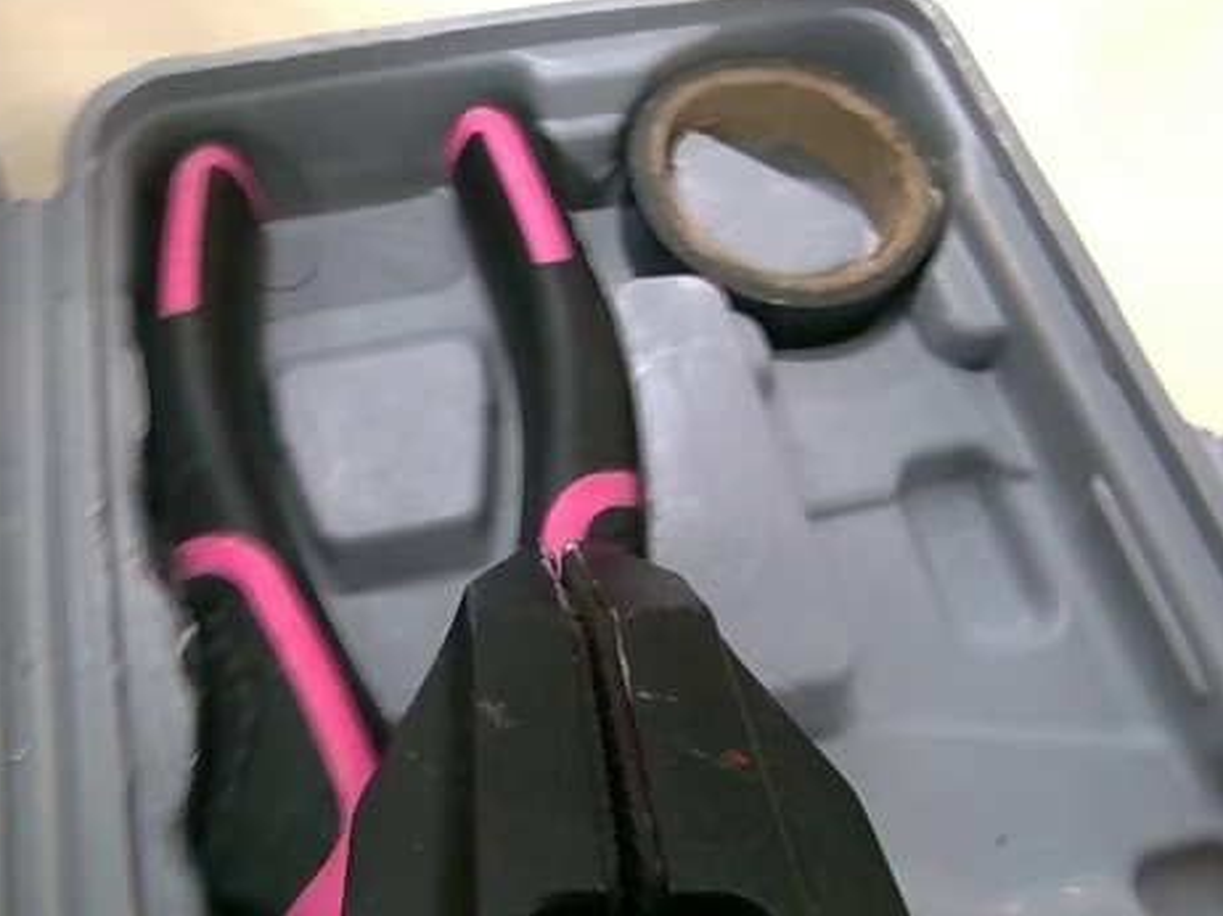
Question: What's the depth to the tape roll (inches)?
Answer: 5.3 inches.

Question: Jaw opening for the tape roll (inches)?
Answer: 1.6 inches.

